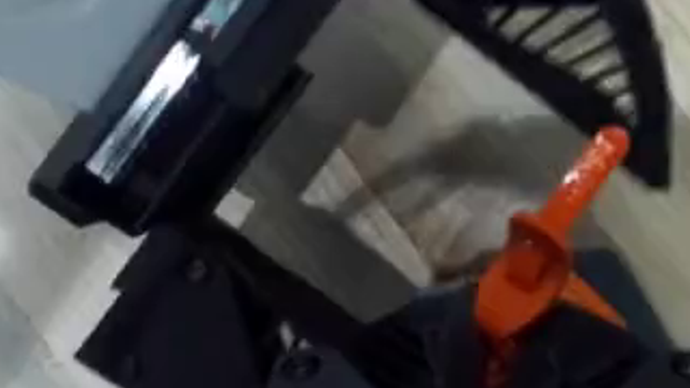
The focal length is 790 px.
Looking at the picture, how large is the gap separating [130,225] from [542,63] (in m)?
0.107

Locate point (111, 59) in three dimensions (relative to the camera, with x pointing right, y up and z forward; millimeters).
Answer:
(-47, 27, 175)

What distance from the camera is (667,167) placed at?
0.687ft

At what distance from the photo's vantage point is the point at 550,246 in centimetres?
17.3

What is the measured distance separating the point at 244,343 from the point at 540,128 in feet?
0.440

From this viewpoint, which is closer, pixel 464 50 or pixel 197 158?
pixel 197 158

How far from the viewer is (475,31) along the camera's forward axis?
0.194 m

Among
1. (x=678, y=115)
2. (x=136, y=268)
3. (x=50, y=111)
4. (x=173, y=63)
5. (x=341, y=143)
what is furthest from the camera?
(x=50, y=111)

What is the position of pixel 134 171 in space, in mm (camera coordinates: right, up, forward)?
(-45, 5, 185)

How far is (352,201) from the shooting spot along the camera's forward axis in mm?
291

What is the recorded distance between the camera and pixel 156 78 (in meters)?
0.181

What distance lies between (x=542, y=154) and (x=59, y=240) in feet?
0.602

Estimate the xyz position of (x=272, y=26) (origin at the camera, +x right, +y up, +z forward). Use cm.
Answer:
(-1.5, 3.6, 17.8)

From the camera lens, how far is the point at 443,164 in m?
0.283

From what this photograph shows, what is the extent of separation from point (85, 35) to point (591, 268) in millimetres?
161

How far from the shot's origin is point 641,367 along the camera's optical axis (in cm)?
15.0

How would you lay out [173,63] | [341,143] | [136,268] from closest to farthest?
[173,63] < [136,268] < [341,143]

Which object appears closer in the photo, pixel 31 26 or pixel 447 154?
pixel 31 26

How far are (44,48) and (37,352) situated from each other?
0.191 metres

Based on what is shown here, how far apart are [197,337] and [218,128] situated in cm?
5.2

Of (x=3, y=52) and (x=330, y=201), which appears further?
(x=330, y=201)

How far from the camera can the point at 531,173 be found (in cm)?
27.5

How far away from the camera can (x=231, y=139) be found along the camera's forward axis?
7.50 inches
